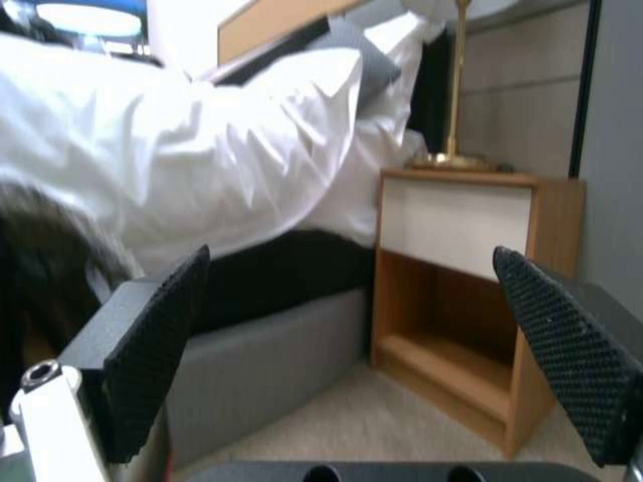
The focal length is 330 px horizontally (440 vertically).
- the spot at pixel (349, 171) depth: 78 centimetres
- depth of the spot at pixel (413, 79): 95 centimetres
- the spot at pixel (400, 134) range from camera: 86 centimetres
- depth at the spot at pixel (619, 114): 72 centimetres
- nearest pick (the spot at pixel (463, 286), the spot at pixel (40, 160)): the spot at pixel (40, 160)
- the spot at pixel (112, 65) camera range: 45 centimetres
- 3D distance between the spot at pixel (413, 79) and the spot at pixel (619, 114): 48 centimetres
